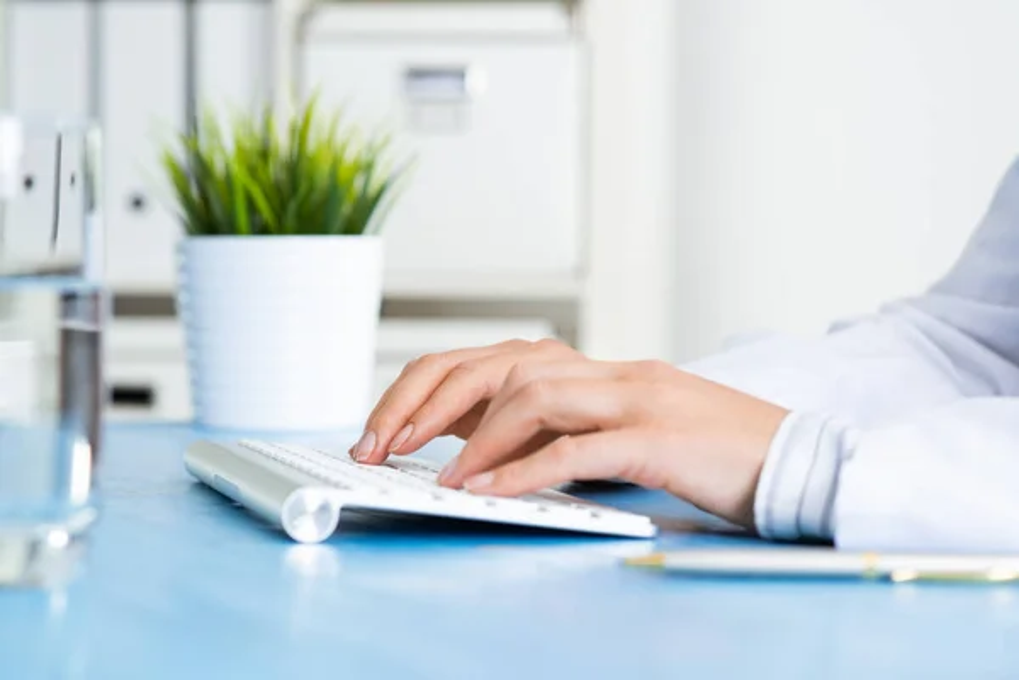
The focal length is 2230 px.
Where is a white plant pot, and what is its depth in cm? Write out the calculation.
Position in the image: (281, 328)
Endpoints: (179, 294), (374, 362)
Size in pixels = √((374 − 179)² + (362 − 294)²) = 207 px
Real size ≈ 13.2 cm
Distance = focal length × real size ÷ size in pixels = 2230 × 13.2 ÷ 207 = 142.2 cm
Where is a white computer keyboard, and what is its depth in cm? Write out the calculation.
Position in the image: (382, 488)
Endpoints: (185, 464), (654, 526)
Size in pixels = √((654 − 185)² + (526 − 464)²) = 473 px
Real size ≈ 20.6 cm
Distance = focal length × real size ÷ size in pixels = 2230 × 20.6 ÷ 473 = 97.1 cm
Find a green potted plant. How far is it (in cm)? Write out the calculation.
Position in the image: (281, 266)
Endpoints: (270, 109), (281, 429)
Size in pixels = √((281 − 270)² + (429 − 109)²) = 320 px
Real size ≈ 20.5 cm
Distance = focal length × real size ÷ size in pixels = 2230 × 20.5 ÷ 320 = 142.9 cm
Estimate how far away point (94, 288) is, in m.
0.89
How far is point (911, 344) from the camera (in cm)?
131.7
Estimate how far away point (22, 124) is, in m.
0.87
